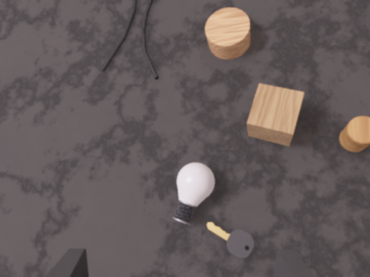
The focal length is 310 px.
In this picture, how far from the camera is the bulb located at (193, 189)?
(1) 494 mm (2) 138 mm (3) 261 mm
(3) 261 mm
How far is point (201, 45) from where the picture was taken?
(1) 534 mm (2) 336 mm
(2) 336 mm
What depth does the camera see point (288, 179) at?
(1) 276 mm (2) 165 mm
(1) 276 mm
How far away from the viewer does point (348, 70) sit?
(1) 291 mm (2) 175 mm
(1) 291 mm
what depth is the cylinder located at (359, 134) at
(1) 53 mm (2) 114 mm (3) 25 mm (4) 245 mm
(4) 245 mm
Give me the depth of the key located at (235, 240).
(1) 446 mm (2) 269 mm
(2) 269 mm
